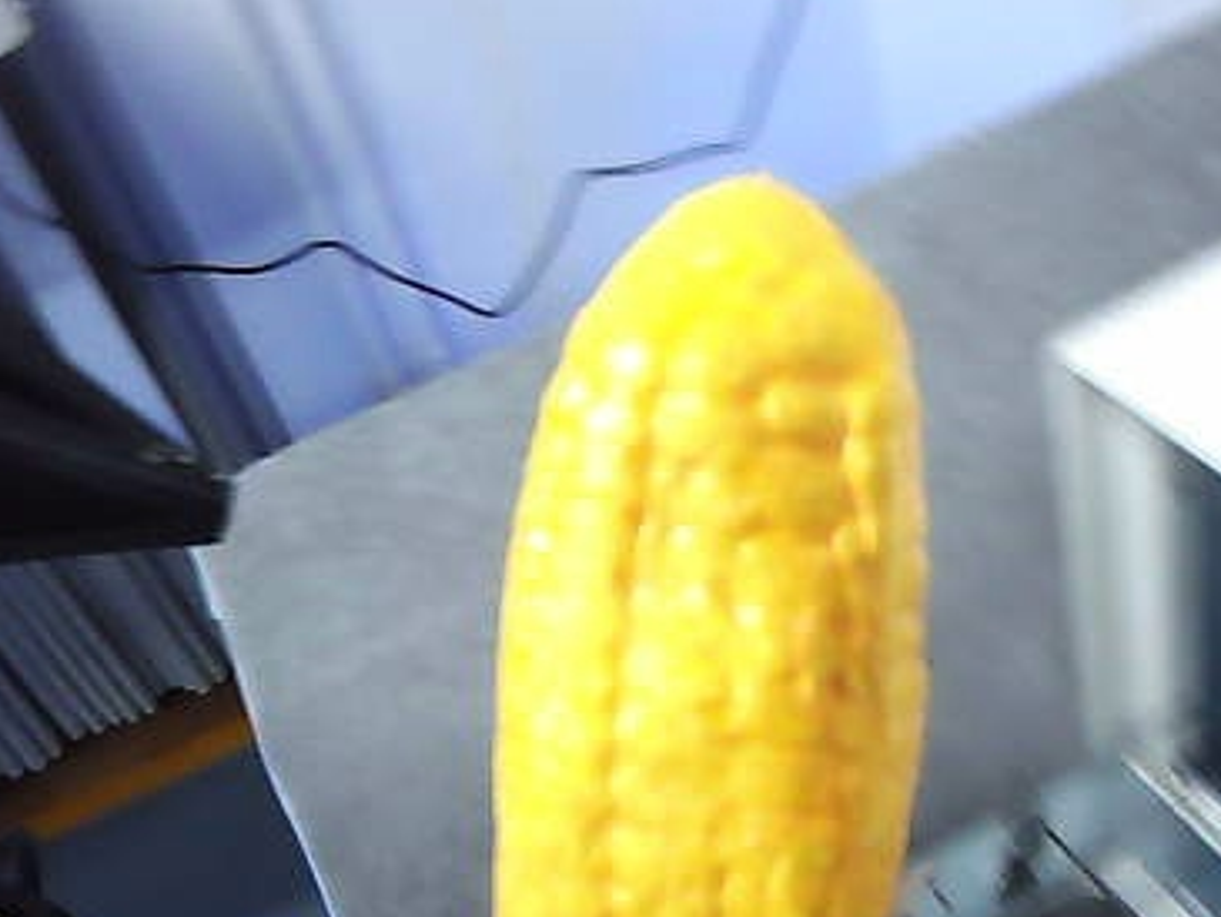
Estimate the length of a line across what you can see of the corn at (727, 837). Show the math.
True size ≈ 3.1 cm
Edge pixels: (499, 827), (903, 846)
Size in pixels = √((903 - 499)² + (846 - 827)²) = 404 px
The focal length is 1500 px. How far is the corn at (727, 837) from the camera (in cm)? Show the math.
Depth = focal length × true size / size in pixels = 1500 × 3.1 / 404 = 11.5 cm
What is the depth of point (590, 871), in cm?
10.9
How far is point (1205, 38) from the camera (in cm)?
91.1
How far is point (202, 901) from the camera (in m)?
1.817
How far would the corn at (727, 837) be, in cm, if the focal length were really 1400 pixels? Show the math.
Depth = focal length × true size / size in pixels = 1400 × 3.1 / 404 = 10.7 cm
